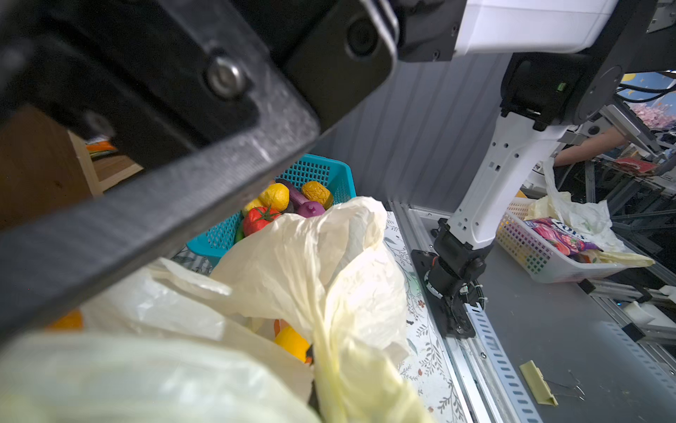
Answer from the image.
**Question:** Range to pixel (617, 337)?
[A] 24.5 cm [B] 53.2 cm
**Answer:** [B]

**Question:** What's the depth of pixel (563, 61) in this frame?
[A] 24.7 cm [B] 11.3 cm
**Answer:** [A]

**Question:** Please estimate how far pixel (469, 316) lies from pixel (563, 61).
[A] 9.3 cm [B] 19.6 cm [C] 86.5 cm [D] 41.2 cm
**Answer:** [D]

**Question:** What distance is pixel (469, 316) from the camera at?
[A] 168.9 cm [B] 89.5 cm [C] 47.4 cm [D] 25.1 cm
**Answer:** [C]

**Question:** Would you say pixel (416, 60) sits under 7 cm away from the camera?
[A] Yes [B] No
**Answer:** [B]

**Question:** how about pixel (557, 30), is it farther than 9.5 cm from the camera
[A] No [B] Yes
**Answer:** [B]

